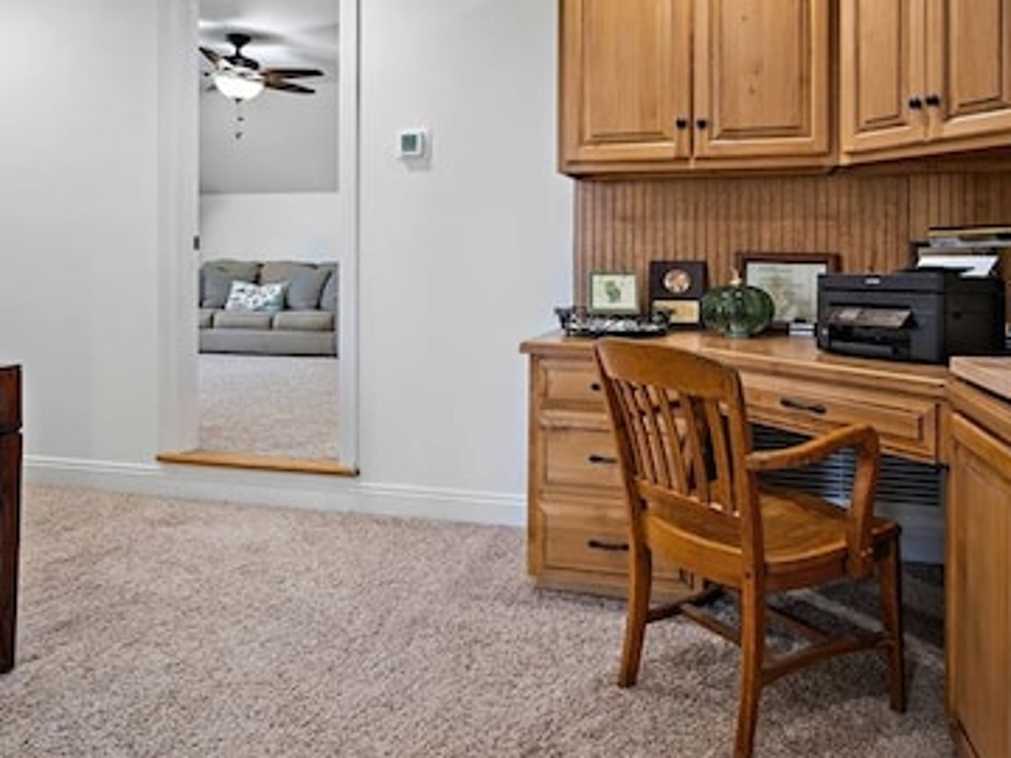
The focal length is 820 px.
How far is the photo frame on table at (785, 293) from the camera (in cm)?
292.4
